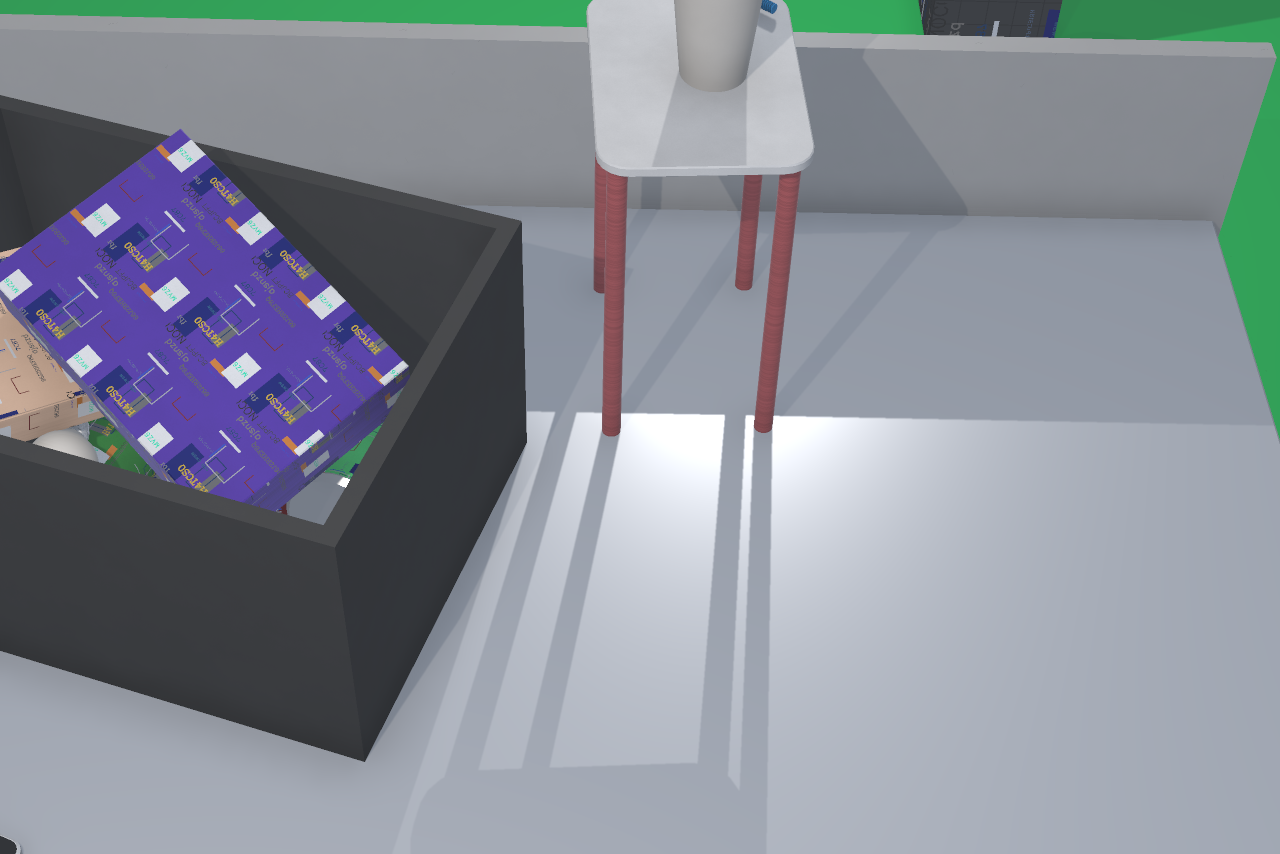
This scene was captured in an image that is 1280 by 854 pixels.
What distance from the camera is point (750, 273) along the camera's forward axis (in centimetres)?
156.5

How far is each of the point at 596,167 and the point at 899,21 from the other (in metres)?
1.638

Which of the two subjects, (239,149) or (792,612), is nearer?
(792,612)

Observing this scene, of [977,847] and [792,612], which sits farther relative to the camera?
[792,612]

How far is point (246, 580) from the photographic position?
1.153 meters

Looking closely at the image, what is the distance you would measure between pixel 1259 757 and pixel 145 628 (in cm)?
73.3

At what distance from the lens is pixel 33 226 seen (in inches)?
56.81

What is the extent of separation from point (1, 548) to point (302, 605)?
8.40 inches

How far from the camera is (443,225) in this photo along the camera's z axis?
1304 mm

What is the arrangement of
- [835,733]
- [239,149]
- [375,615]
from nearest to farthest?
[375,615], [835,733], [239,149]

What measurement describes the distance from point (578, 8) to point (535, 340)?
5.175 ft

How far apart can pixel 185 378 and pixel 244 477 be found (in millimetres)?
75

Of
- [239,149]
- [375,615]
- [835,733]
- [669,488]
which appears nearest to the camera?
[375,615]

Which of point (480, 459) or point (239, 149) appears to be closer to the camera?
point (480, 459)

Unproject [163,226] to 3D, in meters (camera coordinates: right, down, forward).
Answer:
(-0.302, -0.127, 1.224)

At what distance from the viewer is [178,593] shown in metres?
1.188

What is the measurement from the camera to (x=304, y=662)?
3.928 feet

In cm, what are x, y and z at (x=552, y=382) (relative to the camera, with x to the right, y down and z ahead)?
(-6.8, -3.5, 150.0)

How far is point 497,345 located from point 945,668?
37.8cm

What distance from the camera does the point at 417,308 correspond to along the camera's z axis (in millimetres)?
1370

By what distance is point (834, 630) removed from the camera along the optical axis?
1.343m

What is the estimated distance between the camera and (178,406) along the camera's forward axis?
3.884ft

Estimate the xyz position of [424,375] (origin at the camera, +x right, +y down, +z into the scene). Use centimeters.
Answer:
(-13.3, -3.2, 119.4)
